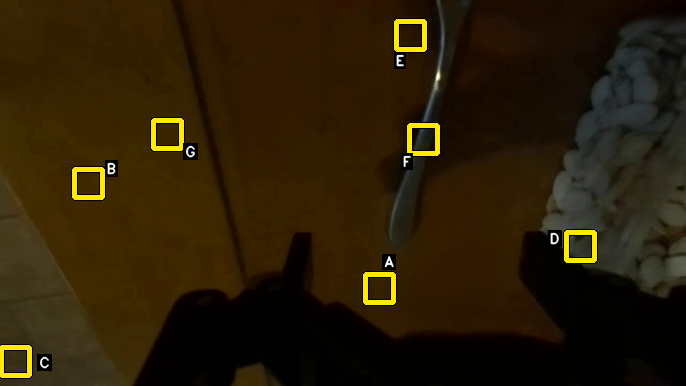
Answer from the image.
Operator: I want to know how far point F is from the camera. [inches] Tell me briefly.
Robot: It's 7.5 inches away.
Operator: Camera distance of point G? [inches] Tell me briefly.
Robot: Point G sits about 6.3 inches away.
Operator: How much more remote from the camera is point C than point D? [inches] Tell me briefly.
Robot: Around 47.1 inches, I think.
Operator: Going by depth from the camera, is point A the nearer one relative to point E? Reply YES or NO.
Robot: NO
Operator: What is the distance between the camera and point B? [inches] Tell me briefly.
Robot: The camera is 6.5 inches from point B.
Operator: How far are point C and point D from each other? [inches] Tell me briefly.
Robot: Estimated: 73.4 inches.
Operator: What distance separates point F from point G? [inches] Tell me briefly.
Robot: About 4.5 inches, straight-line.
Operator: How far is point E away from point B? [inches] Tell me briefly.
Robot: About 5.8 inches.
